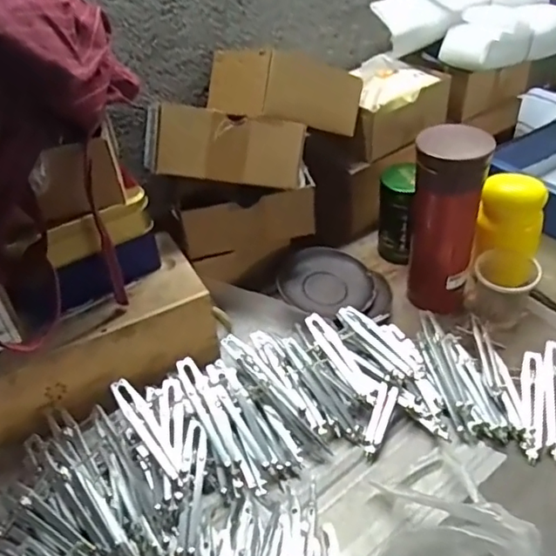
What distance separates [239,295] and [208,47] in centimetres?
29.6

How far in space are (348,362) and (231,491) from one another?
0.580ft

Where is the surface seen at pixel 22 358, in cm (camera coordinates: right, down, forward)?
(-23.5, 7.4, 52.0)

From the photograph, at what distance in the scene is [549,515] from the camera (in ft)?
1.563

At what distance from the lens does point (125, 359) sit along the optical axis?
0.573 metres

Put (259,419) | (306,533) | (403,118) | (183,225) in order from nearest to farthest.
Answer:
1. (306,533)
2. (259,419)
3. (183,225)
4. (403,118)

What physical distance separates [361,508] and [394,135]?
46.3 centimetres

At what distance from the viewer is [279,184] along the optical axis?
619mm

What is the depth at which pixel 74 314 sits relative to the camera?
0.559m

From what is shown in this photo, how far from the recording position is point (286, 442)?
534 millimetres

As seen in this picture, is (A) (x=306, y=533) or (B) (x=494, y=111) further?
(B) (x=494, y=111)

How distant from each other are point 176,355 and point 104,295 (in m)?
0.095

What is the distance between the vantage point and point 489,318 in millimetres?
648

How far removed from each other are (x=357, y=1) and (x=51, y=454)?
0.657 metres

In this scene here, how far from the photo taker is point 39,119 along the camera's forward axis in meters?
0.472

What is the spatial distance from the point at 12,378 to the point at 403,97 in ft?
1.812

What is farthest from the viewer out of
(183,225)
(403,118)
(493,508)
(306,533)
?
(403,118)

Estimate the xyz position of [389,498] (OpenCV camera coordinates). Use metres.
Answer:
(0.098, 0.194, 0.500)

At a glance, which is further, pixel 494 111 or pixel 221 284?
pixel 494 111

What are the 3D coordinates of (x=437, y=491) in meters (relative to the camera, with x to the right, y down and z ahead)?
(0.141, 0.189, 0.502)

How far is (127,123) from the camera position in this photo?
2.162 feet

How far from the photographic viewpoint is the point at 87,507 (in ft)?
1.575

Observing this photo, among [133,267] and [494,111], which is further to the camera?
[494,111]
